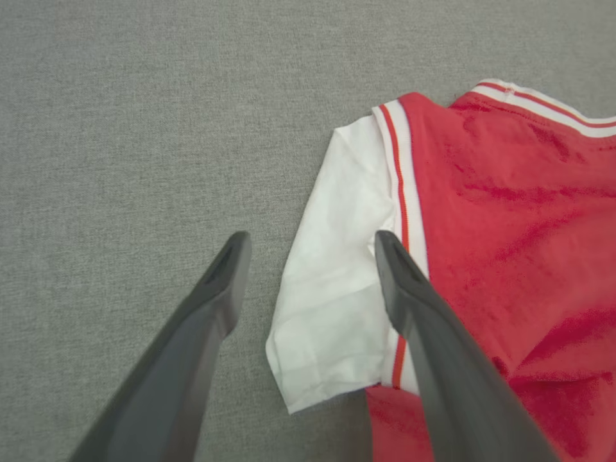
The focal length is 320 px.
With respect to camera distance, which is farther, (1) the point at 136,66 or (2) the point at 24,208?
(1) the point at 136,66

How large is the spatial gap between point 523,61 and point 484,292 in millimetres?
187

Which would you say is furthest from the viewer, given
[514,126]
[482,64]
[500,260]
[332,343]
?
[482,64]

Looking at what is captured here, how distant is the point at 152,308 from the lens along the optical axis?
0.152 meters

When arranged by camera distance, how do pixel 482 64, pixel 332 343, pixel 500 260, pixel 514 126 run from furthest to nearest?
pixel 482 64, pixel 514 126, pixel 500 260, pixel 332 343

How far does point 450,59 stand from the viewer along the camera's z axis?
0.221 meters

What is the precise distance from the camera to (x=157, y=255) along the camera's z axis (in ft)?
0.517

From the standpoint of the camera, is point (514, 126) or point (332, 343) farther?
point (514, 126)

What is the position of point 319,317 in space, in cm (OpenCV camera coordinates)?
(0.6, 4.2, 15.5)

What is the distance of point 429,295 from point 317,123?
13.9 centimetres

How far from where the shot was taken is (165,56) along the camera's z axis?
0.190 meters

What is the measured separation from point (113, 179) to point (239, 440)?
146 millimetres

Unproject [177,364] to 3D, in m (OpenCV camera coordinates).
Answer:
(-0.026, 0.027, 0.062)

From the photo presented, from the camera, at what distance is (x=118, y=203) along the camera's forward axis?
0.161 metres

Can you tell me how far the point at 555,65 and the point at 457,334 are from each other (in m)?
0.279

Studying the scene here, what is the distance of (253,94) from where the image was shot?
0.189 metres

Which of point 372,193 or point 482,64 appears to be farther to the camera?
point 482,64

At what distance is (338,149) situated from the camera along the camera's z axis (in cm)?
18.2

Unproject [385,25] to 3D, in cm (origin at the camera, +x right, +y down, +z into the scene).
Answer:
(5.6, -15.0, 22.2)

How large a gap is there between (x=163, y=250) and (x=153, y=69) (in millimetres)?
116

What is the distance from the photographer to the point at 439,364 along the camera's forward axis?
0.065m

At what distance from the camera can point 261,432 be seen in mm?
149

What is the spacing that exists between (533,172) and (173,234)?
8.44 inches
